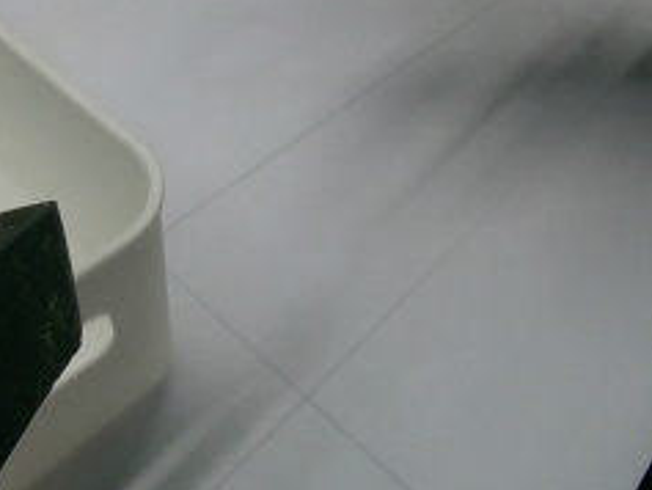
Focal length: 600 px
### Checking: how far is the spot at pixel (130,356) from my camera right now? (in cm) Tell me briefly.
About 17.6 centimetres.

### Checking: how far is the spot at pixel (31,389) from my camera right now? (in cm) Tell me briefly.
About 7.8 centimetres.

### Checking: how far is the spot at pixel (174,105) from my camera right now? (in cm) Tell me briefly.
About 29.5 centimetres.

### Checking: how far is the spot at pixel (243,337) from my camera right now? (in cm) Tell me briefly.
About 22.5 centimetres.

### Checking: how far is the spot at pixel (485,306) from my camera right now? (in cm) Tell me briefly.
About 24.5 centimetres.

